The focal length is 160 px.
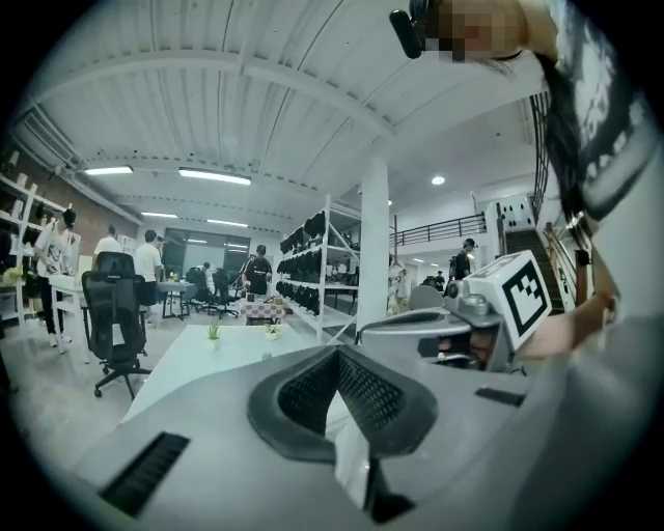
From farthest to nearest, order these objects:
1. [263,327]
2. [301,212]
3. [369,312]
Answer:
1. [301,212]
2. [369,312]
3. [263,327]

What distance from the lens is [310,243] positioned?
2261mm

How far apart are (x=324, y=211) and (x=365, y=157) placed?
112.7 cm

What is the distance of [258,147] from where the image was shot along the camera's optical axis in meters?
1.957

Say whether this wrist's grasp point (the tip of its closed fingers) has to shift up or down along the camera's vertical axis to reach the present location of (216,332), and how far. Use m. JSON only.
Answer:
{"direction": "down", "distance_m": 0.237}

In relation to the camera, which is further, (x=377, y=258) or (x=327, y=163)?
(x=327, y=163)

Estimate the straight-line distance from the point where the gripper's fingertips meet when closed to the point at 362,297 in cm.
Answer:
165.3

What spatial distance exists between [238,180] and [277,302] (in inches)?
83.56

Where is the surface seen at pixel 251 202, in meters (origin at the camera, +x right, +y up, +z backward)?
(-2.221, 1.756, -3.843)

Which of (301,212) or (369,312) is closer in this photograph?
(369,312)

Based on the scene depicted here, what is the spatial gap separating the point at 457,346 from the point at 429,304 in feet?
5.081

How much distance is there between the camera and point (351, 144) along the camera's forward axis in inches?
75.45

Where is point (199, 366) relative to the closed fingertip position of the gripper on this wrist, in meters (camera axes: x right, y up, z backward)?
(-0.475, -0.300, -0.284)

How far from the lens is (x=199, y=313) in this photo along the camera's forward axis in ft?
10.731

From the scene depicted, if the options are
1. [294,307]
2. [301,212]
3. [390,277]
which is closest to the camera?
[390,277]

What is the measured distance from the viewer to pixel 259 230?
5.606m

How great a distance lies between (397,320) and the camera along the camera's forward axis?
166 mm

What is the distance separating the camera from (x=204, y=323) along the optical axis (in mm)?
2738

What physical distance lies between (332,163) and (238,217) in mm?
3884

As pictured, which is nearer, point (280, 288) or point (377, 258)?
point (377, 258)

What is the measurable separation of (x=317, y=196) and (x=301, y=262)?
1854 millimetres

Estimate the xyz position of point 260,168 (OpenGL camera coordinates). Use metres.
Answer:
(-1.314, 1.805, -2.452)

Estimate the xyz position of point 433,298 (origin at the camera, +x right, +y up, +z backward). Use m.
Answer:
(0.967, -0.305, -1.339)

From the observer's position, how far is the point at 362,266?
176.8 cm

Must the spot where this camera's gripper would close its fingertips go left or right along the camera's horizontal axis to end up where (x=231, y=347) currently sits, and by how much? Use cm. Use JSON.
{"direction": "left", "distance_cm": 46.2}

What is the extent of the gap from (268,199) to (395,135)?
10.843 ft

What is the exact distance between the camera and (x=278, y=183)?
276.9cm
